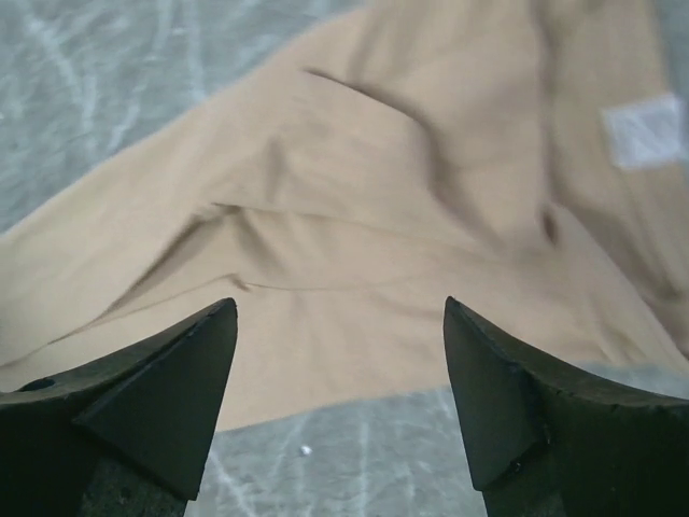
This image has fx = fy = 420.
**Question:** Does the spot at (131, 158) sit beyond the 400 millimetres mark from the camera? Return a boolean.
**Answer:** False

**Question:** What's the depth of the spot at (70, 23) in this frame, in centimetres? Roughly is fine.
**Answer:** The depth is 31 centimetres.

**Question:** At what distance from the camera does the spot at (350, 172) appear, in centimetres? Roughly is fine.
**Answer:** The spot at (350, 172) sits about 26 centimetres away.

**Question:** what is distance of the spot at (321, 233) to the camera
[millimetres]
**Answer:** Somewhere near 276 millimetres.

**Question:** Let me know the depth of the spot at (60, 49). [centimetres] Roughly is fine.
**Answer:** Looks like 31 centimetres.

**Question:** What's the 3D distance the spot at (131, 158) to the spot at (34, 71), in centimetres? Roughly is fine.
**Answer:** Just about 11 centimetres.

